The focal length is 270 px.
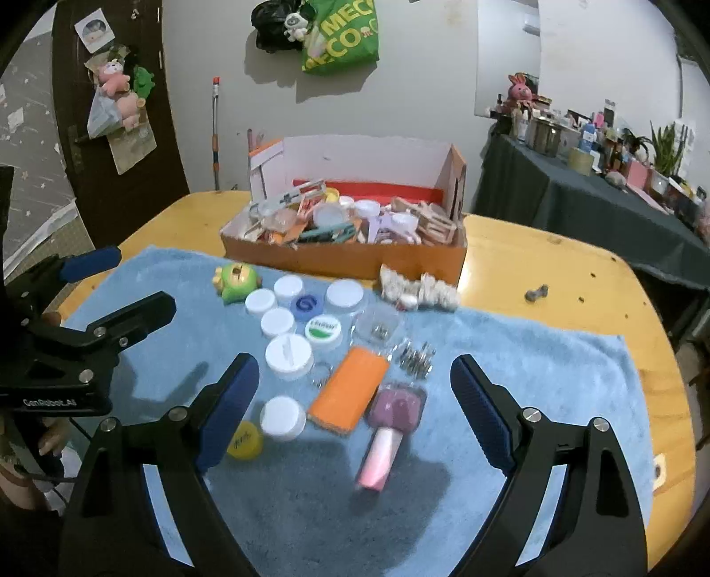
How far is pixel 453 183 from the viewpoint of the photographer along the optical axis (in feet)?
1.14

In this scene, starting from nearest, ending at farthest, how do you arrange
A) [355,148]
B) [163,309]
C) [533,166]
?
1. [163,309]
2. [355,148]
3. [533,166]

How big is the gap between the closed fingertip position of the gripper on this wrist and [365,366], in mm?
73

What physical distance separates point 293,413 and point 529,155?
2.928 feet

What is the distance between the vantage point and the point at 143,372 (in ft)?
0.66

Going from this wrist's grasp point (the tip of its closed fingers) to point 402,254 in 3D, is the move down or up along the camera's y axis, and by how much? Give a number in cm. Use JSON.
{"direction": "up", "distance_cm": 6.4}

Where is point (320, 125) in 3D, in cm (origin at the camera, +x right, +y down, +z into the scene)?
(-15.9, -76.8, 117.7)

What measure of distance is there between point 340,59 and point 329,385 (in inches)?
46.46

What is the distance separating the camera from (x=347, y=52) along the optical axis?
31.86 inches

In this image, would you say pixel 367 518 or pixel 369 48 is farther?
pixel 369 48

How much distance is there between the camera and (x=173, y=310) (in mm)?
126

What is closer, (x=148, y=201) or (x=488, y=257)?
(x=488, y=257)

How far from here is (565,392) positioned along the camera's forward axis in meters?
0.17

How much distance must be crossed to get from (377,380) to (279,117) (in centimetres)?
140.8

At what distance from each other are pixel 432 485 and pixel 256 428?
4.91 inches

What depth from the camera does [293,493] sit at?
13.6cm

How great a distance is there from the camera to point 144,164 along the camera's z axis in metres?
1.17

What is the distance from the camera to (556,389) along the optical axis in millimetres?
175

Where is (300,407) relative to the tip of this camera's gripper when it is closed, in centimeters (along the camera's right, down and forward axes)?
(-3.7, 4.8, 4.2)

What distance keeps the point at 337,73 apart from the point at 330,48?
0.18 metres

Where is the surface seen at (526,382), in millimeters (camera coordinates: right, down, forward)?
(146, 83, 186)

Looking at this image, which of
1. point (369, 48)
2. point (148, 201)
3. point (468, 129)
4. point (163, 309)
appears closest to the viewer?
point (163, 309)

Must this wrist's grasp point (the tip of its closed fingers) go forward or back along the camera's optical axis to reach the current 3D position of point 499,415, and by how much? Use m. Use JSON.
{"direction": "back", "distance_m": 0.059}

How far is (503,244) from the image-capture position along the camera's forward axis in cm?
35.3

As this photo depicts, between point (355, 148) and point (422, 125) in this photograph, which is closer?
point (355, 148)

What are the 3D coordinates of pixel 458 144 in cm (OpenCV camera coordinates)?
(48.4, -63.7, 107.8)

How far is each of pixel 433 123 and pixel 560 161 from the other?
0.60 m
